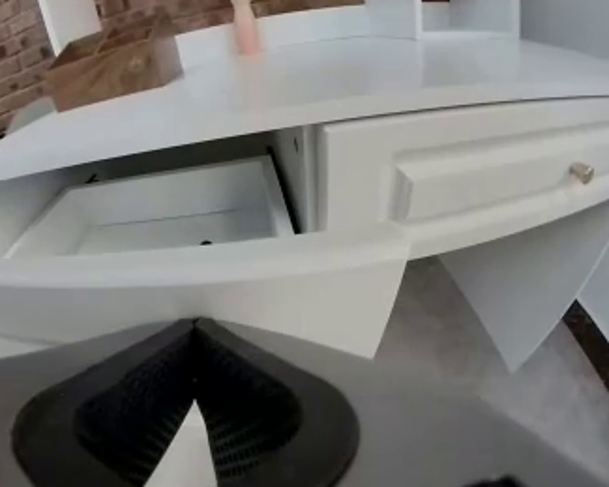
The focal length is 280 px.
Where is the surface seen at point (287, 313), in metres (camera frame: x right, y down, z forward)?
(-0.006, 0.030, 0.124)

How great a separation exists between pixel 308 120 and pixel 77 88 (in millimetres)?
371

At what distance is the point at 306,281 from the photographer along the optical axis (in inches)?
4.62

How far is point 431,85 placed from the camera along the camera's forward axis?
204 mm

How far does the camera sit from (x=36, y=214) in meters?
0.29

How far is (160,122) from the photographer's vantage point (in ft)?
0.59

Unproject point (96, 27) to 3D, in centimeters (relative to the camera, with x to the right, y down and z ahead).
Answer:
(-47.8, -53.1, 43.2)

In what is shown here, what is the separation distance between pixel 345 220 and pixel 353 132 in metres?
0.08

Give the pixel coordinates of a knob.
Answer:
[581, 173]

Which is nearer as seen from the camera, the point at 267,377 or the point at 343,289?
the point at 267,377

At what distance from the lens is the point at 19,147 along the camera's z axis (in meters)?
0.18

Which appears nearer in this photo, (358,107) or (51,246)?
(358,107)

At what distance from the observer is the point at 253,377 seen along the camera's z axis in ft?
0.27

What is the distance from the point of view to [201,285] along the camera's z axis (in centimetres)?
10.7

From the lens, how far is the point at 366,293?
0.422 feet

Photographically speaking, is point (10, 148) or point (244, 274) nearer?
point (244, 274)

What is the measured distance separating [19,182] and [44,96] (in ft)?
2.07

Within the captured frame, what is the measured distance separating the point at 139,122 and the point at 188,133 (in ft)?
0.22
